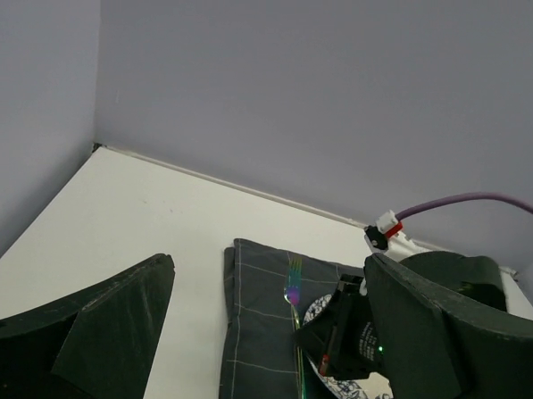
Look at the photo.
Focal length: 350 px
Does the cloth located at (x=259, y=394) lie on the left-hand or right-hand side of the gripper? -> It's left for the cloth.
Sideways, where's the plate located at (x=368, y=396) compared to the fingertips in inches? -> Just about 5.1 inches right.
tcp to the cloth along the approach axis, how far
Measure in inches. -> Looks like 0.9 inches.
Looking at this photo, what's the depth of the plate in inches? -> 19.6 inches from the camera.
